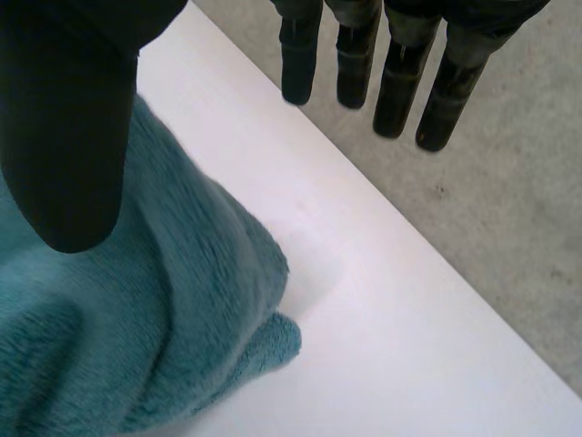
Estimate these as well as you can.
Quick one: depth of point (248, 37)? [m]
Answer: 0.726 m.
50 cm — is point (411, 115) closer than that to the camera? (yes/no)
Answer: No.
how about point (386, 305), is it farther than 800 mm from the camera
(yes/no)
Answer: No.
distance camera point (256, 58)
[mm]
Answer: 724 mm.
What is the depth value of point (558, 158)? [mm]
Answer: 496 mm.
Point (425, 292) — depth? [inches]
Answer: 21.3 in.
